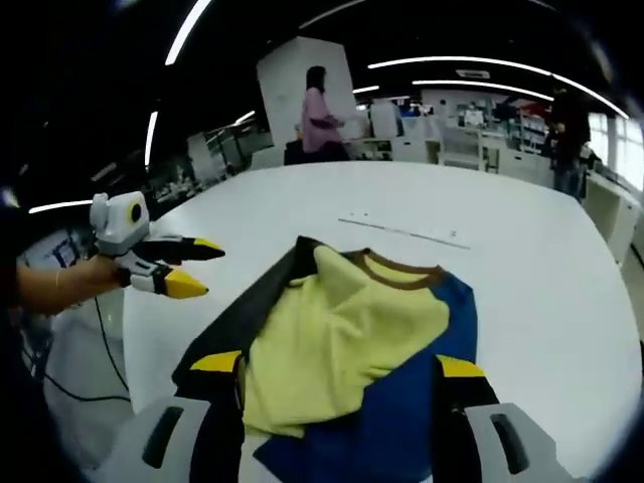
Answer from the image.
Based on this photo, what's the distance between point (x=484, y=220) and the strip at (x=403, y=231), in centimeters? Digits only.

19.5

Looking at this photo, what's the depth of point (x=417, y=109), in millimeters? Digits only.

3413

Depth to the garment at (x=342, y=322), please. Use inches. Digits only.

7.5

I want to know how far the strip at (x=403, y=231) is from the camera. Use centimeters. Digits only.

39.1

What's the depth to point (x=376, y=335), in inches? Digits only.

7.8

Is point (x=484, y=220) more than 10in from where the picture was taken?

yes

